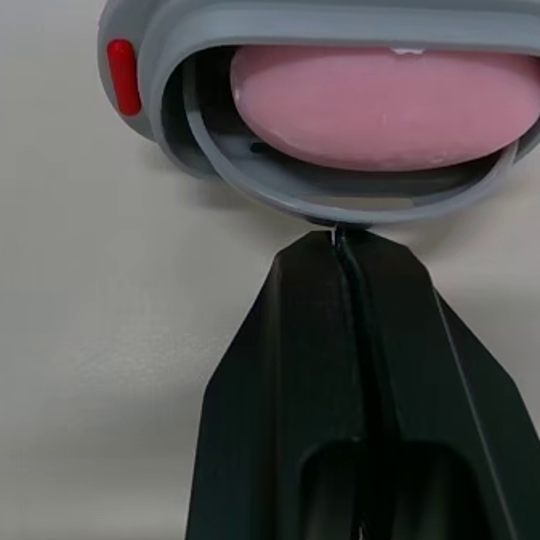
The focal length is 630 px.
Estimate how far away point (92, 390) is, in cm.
11.9
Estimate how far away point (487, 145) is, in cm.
9.1
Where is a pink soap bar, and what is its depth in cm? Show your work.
Position in the image: (338, 108)
Endpoints: (386, 171), (389, 50)
Span in pixels = sqrt((389 - 386)**2 + (171 - 50)**2) = 121 px
Physical span ~ 1.7 cm
Distance = focal length * physical span / span in pixels = 630 * 1.7 / 121 = 8.9 cm
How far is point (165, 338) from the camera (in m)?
0.12
